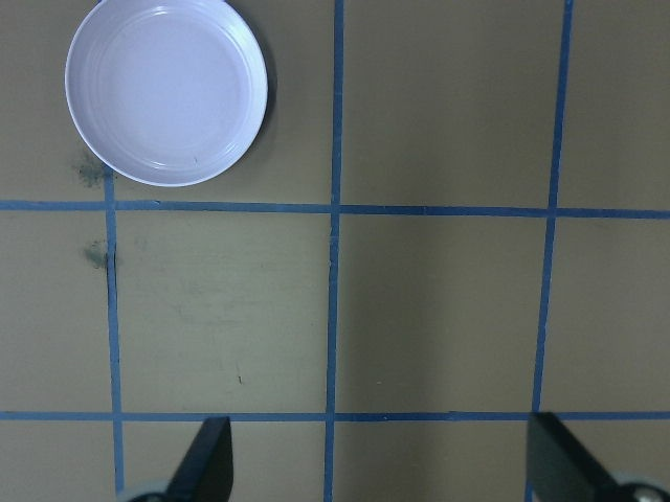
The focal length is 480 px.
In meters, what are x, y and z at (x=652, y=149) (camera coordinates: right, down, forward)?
(0.344, -0.110, 0.532)

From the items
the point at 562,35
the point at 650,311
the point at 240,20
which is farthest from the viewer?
the point at 650,311

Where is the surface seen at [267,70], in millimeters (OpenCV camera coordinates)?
(-77, -185, 504)

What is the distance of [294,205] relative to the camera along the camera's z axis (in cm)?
52.3

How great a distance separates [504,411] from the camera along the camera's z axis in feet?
1.847

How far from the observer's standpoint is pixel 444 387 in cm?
55.6

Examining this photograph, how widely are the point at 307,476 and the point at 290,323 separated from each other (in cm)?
18.4

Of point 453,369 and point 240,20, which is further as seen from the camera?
point 453,369

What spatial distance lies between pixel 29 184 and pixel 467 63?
0.479m

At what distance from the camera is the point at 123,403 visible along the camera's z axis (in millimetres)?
542

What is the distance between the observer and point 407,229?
532mm

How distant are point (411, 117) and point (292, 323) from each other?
26.0 cm

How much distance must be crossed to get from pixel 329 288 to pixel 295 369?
0.331ft

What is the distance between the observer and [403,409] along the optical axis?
557 mm

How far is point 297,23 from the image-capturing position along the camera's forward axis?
0.500 m

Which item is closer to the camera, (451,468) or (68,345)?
(68,345)

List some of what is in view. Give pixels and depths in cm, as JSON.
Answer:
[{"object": "lavender plate", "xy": [165, 90], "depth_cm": 50.0}]

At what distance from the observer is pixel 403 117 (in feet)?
1.695
